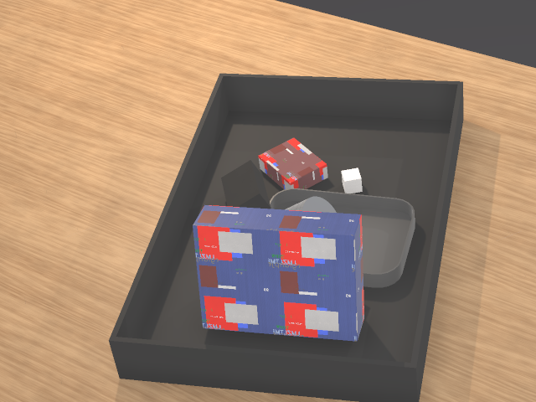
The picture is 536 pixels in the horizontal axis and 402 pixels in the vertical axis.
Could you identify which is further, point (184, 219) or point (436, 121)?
point (436, 121)

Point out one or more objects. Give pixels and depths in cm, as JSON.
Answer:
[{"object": "cube", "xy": [352, 181], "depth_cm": 184.2}]

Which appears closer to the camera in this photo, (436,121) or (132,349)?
(132,349)

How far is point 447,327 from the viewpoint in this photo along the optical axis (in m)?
1.632

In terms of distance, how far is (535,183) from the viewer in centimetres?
183.2

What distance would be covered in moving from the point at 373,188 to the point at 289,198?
5.15 inches

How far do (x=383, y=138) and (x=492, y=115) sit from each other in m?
0.183

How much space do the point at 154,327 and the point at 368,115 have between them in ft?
1.796

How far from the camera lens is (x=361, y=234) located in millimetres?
1590

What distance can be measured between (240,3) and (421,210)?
698 millimetres

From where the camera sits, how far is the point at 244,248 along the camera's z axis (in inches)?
62.31

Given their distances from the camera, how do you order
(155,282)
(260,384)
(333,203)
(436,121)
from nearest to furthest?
(260,384)
(155,282)
(333,203)
(436,121)

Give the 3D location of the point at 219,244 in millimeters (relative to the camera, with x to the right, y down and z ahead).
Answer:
(-64, 56, 1589)

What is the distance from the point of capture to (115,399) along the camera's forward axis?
160.2cm

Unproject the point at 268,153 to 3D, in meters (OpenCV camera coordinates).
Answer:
(0.001, -0.074, 1.908)

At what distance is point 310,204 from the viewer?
1659 mm

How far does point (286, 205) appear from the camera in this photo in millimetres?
1849

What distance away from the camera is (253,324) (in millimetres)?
1636
